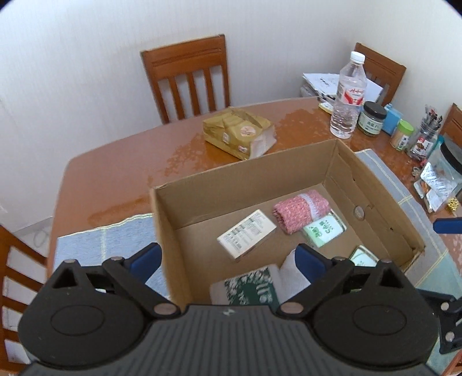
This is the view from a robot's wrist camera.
Input: Were the pink knitted roll exchanged with an item placed at the very middle of the picture, in which direction, left or right, would the item be carried?
Output: right
Input: Which side of the pink knitted roll do I nudge, right or left, so it ends up closer to the middle of the image?
Output: right
